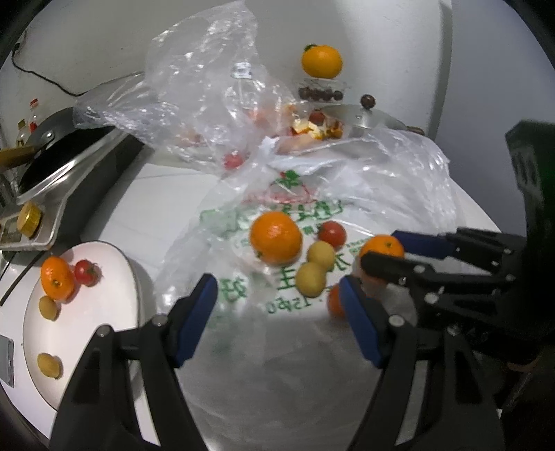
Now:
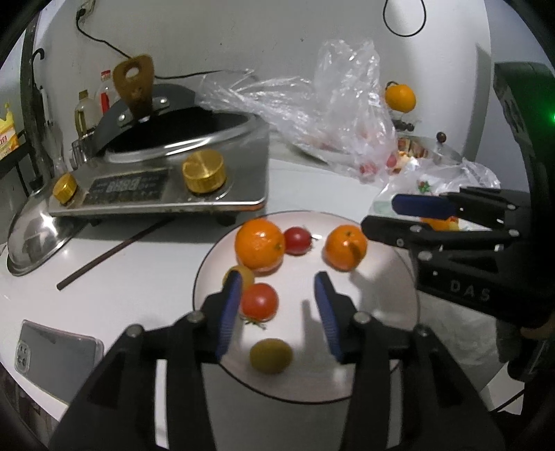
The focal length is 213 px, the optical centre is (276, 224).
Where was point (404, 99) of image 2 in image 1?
[324, 63]
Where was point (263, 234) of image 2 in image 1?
[48, 272]
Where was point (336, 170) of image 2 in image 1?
[199, 168]
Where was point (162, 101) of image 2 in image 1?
[48, 134]
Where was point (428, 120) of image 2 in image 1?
[376, 88]
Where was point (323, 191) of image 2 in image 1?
[165, 200]
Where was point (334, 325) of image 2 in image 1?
on the gripper
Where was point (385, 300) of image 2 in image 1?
hidden
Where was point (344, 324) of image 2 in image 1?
on the gripper
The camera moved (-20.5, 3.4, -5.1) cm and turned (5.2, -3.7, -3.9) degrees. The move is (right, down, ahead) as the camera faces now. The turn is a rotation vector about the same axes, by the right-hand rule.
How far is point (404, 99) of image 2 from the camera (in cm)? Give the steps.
Same point in image 1: (324, 63)
Lens distortion: too large to triangulate
Depth by eye ~ 43.7 cm
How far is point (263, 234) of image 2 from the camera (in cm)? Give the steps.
Same point in image 1: (48, 272)
Lens distortion: too large to triangulate
Depth by eye ~ 16.8 cm
